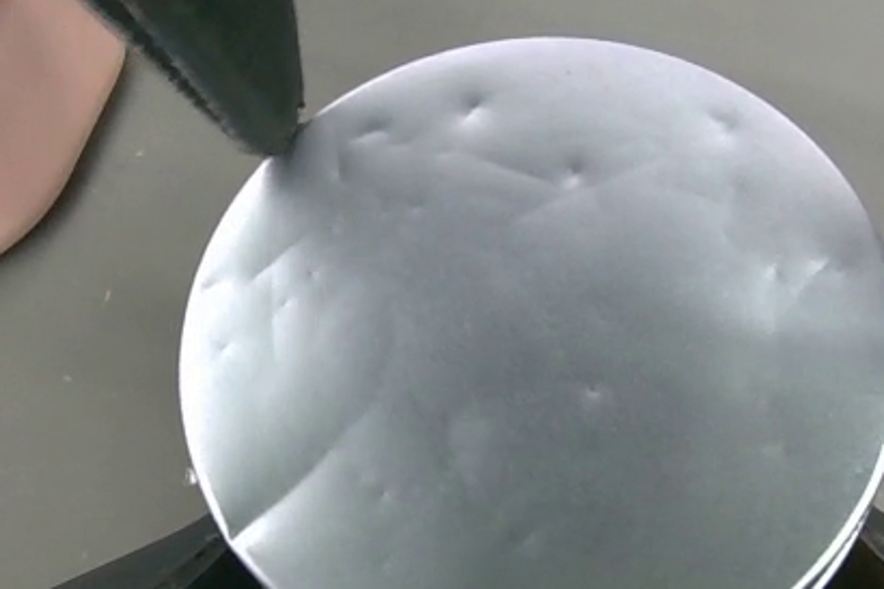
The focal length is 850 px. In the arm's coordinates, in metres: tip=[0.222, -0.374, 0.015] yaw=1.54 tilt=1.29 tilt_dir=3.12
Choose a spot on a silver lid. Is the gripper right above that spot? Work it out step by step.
Silver lid: at (542, 367)
Spot straight below the gripper: (546, 476)
Error right in the image ≈ 0.003 m
Error up in the image ≈ -0.007 m (measured parallel to the ground, though from here the point appears above the landing spot)
Image right, in the arm's axes = (cos(yaw), sin(yaw)) = (cos(1.54), sin(1.54)) = (0.031, 1.000)
Image up, in the arm's axes = (-sin(yaw), cos(yaw)) = (-1.000, 0.031)
Move = error right × image right + error up × image up = 0.003 × (0.031, 1.000) + (-0.007) × (-1.000, 0.031) = (0.007, 0.003) m
Goal = tip + move = (0.222, -0.374) + (0.007, 0.003) = (0.229, -0.371) m
Distance to move = √(0.007² + 0.003²) = 0.008 m
Lined up (within 0.02 m)? 0.008 < 0.02, so yes
